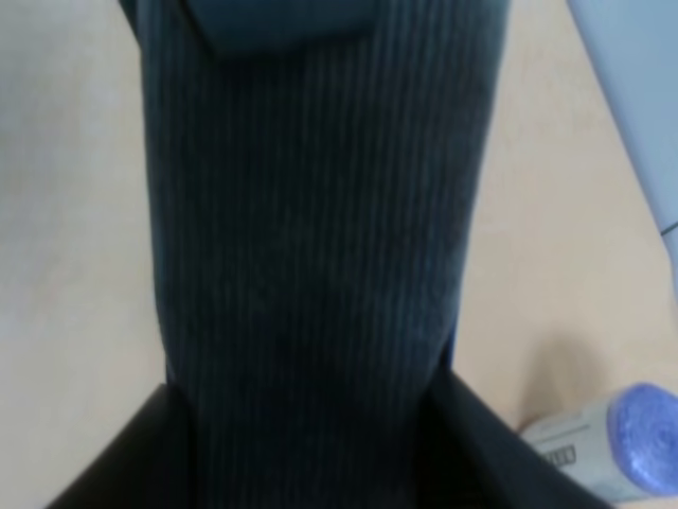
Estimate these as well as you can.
Guess how far the purple-lidded can near (625, 446) is from the lens. In mm, please.
348
What's the range from the camera to point (131, 145) in mm?
458
Which of point (659, 80) and point (250, 295) is at the greater distance from the camera?
point (659, 80)
Which is farther from the spot the photo was taken from, point (604, 90) or point (295, 311)?
point (604, 90)
